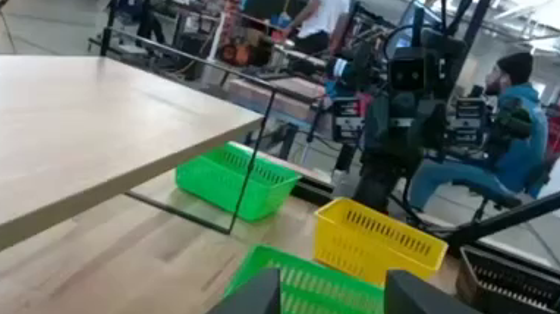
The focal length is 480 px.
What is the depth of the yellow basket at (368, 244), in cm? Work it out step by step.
True span ~ 13.9 cm
Edges: (319, 223), (433, 273)
Span in pixels = sqrt((433 - 319)**2 + (273 - 223)**2) = 124 px
Distance = focal length * true span / span in pixels = 480 * 13.9 / 124 = 53.8 cm
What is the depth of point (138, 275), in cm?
43.0
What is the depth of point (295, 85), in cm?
204.5
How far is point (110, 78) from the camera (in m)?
0.441
